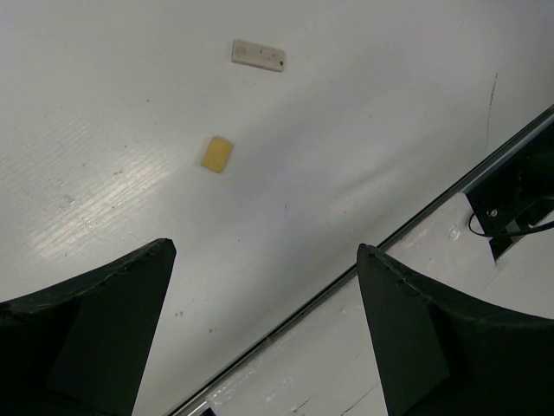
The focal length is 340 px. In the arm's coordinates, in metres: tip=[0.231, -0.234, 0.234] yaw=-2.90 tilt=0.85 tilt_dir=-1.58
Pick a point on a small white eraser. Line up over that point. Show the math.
Small white eraser: pixel (248, 54)
Spot straight below the gripper: (214, 213)
Offset right in the image ≈ 0.033 m
Offset up in the image ≈ 0.165 m
Image right, in the arm's axes = (cos(yaw), sin(yaw)) = (cos(-2.90), sin(-2.90)) = (-0.971, -0.239)
Image up, in the arm's axes = (-sin(yaw), cos(yaw)) = (0.239, -0.971)
Move = offset right × image right + offset up × image up = 0.033 × (-0.971, -0.239) + 0.165 × (0.239, -0.971) = (0.007, -0.168) m
New position = tip + move = (0.231, -0.234) + (0.007, -0.168) = (0.238, -0.402) m
Length of the move = √(0.007² + (-0.168)²) = 0.168 m
Lined up to begin with (within 0.02 m)? 0.168 ≥ 0.02, so no
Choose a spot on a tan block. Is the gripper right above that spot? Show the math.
Tan block: pixel (216, 156)
Spot straight below the gripper: (214, 213)
Offset right in the image ≈ 0.001 m
Offset up in the image ≈ 0.058 m
Image right, in the arm's axes = (cos(yaw), sin(yaw)) = (cos(-2.90), sin(-2.90)) = (-0.971, -0.239)
Image up, in the arm's axes = (-sin(yaw), cos(yaw)) = (0.239, -0.971)
Move = offset right × image right + offset up × image up = 0.001 × (-0.971, -0.239) + 0.058 × (0.239, -0.971) = (0.013, -0.057) m
New position = tip + move = (0.231, -0.234) + (0.013, -0.057) = (0.244, -0.291) m
Length of the move = √(0.013² + (-0.057)²) = 0.058 m
Lined up (within 0.02 m)? 0.058 ≥ 0.02, so no
